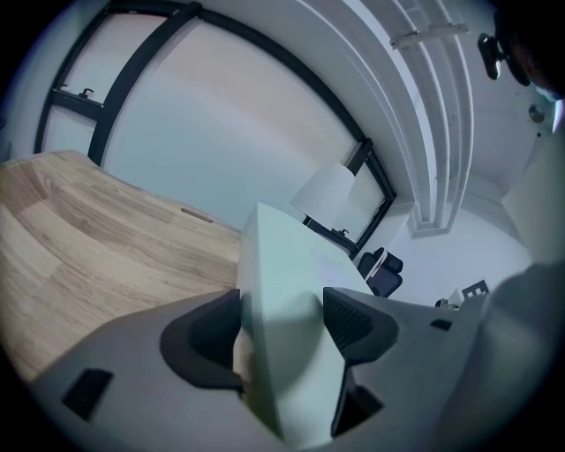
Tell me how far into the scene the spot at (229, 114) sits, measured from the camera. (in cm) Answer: 58.7 centimetres
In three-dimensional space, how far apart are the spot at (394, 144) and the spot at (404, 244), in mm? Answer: 1733 millimetres
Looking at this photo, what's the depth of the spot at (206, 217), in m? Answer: 0.456 metres
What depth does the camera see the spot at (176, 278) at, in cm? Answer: 19.6 centimetres
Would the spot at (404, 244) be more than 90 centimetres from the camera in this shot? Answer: yes
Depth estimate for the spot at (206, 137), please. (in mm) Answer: 599 millimetres
